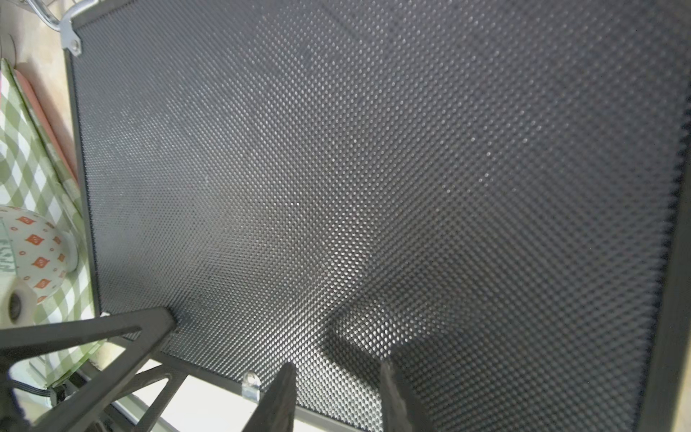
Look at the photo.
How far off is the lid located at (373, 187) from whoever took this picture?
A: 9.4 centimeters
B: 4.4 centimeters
A
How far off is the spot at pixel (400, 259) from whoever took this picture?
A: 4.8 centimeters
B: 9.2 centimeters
B
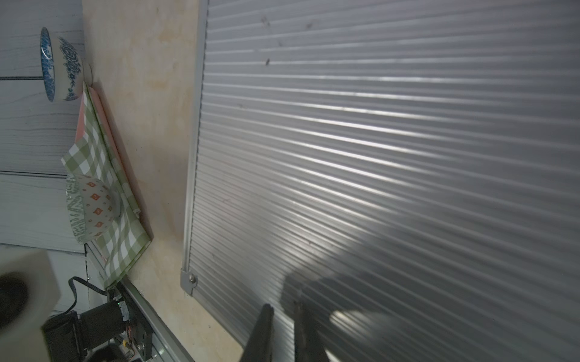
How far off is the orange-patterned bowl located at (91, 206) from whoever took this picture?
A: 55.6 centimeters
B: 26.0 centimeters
B
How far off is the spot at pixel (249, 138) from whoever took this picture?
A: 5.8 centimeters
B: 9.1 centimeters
B
